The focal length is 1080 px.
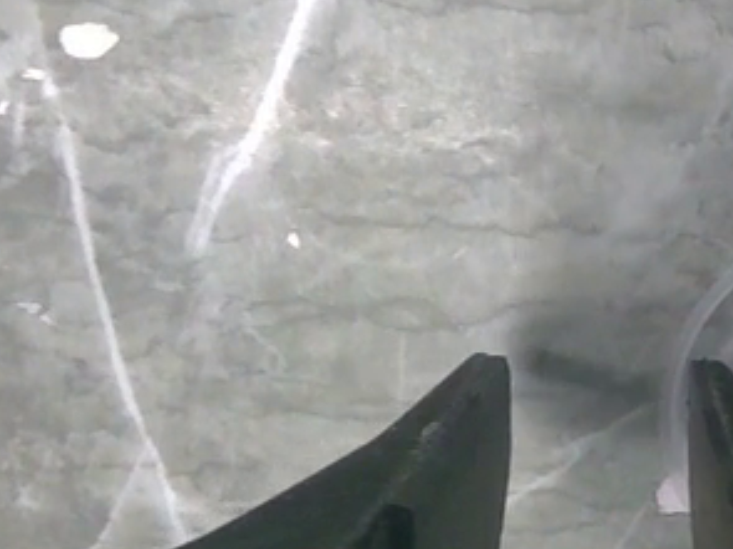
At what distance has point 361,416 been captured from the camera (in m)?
0.172

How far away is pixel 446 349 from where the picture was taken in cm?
16.1

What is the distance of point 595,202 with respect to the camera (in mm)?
143

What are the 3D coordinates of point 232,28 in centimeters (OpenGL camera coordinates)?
(-1.7, 3.3, -15.0)

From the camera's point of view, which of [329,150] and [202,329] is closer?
[329,150]

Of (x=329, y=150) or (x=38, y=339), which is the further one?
(x=38, y=339)

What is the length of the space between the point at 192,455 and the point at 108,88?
6.1 centimetres

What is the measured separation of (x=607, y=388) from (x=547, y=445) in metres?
0.014

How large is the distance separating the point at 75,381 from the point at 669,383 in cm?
9.4

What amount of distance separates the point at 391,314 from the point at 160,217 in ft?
0.118

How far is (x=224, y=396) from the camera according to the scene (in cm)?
17.8

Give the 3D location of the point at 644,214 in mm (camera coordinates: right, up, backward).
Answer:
(37, 8, -141)

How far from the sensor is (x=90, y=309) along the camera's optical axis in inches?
7.06

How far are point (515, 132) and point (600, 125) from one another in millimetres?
11

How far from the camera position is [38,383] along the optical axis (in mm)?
189

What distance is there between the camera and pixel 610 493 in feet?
0.536

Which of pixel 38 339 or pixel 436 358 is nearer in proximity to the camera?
pixel 436 358

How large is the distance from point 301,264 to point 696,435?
65mm

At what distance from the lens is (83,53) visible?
159mm

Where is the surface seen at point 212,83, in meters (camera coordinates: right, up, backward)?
(-0.020, 0.026, -0.155)

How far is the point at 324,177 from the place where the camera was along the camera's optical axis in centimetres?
15.5
